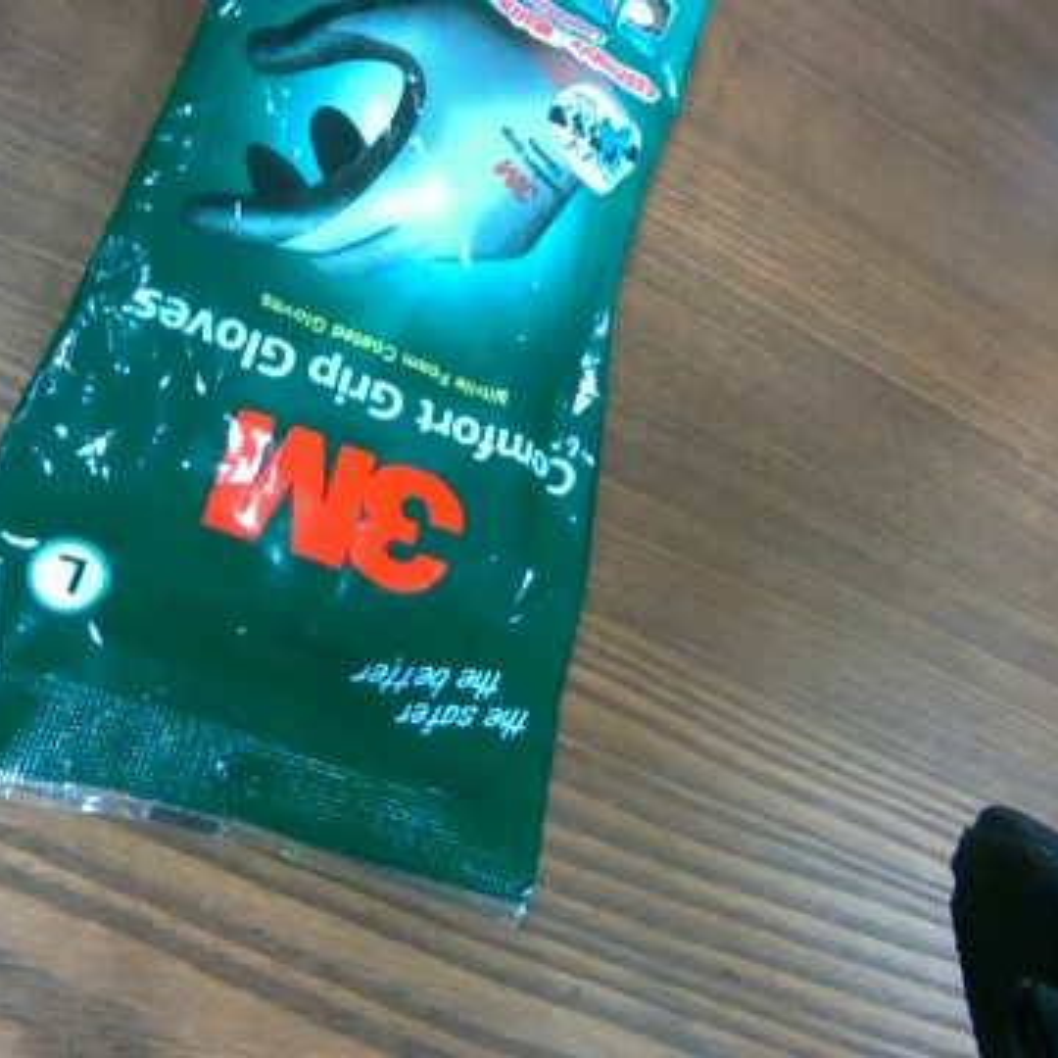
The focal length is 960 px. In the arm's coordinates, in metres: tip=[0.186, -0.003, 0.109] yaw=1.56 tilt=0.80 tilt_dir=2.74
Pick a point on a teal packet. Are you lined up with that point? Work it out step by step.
Teal packet: pixel (245, 645)
Spot straight below the gripper: (243, 824)
Error right in the picture ≈ -0.003 m
Error up in the picture ≈ 0.037 m
Picture right, in the arm's axes = (cos(yaw), sin(yaw)) = (cos(1.56), sin(1.56)) = (0.011, 1.000)
Picture up, in the arm's axes = (-sin(yaw), cos(yaw)) = (-1.000, 0.011)
Move = error right · picture right + error up · picture up = -0.003 · (0.011, 1.000) + 0.037 · (-1.000, 0.011) = (-0.037, -0.003) m
Target = tip + move = (0.186, -0.003) + (-0.037, -0.003) = (0.149, -0.006) m
Distance to move = √((-0.037)² + (-0.003)²) = 0.037 m
Lined up (within 0.02 m)? 0.037 ≥ 0.02, so no
